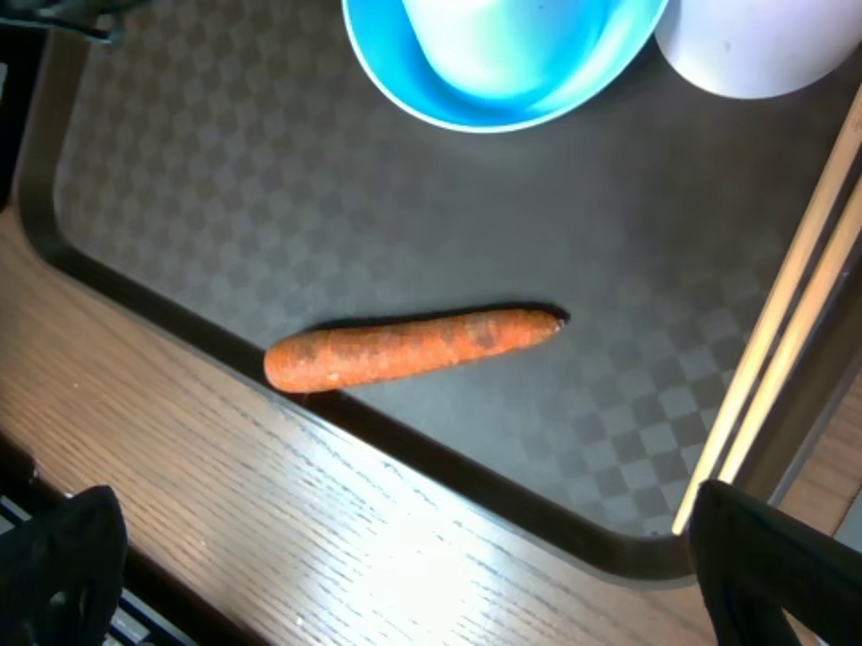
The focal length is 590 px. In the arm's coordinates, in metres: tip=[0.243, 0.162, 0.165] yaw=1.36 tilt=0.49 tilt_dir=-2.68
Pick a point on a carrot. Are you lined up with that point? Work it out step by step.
Carrot: pixel (324, 359)
Spot straight below the gripper: (519, 381)
Error right in the picture ≈ -0.083 m
Error up in the picture ≈ 0.010 m
Picture right, in the arm's axes = (cos(yaw), sin(yaw)) = (cos(1.36), sin(1.36)) = (0.209, 0.978)
Picture up, in the arm's axes = (-sin(yaw), cos(yaw)) = (-0.978, 0.209)
Move = error right * picture right + error up * picture up = -0.083 * (0.209, 0.978) + 0.010 * (-0.978, 0.209) = (-0.027, -0.079) m
New position = tip + move = (0.243, 0.162) + (-0.027, -0.079) = (0.216, 0.083) m
Distance to move = sqrt((-0.027)^2 + (-0.079)^2) = 0.083 m
Lined up (within 0.02 m)? 0.083 >= 0.02, so no
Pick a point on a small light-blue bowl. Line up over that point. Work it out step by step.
Small light-blue bowl: pixel (385, 42)
Spot straight below the gripper: (519, 381)
Error right in the picture ≈ -0.050 m
Error up in the picture ≈ 0.138 m
Picture right, in the arm's axes = (cos(yaw), sin(yaw)) = (cos(1.36), sin(1.36)) = (0.209, 0.978)
Picture up, in the arm's axes = (-sin(yaw), cos(yaw)) = (-0.978, 0.209)
Move = error right * picture right + error up * picture up = -0.050 * (0.209, 0.978) + 0.138 * (-0.978, 0.209) = (-0.145, -0.020) m
New position = tip + move = (0.243, 0.162) + (-0.145, -0.020) = (0.098, 0.142) m
Distance to move = sqrt((-0.145)^2 + (-0.020)^2) = 0.146 m
Lined up before moving (within 0.02 m)? 0.146 >= 0.02, so no
